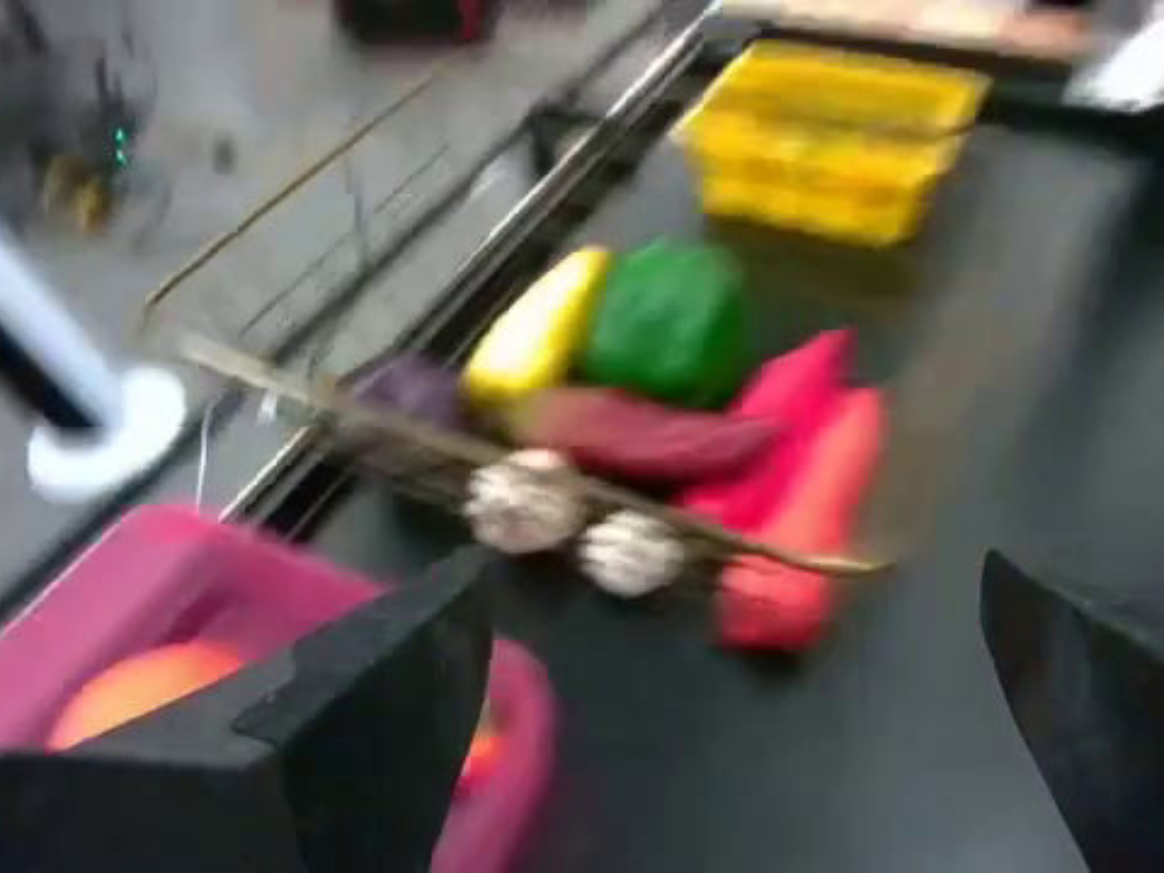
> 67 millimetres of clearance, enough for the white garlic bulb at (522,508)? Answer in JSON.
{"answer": true}
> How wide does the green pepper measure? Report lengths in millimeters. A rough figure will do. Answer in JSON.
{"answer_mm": 67}
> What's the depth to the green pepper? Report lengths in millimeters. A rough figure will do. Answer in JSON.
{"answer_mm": 339}
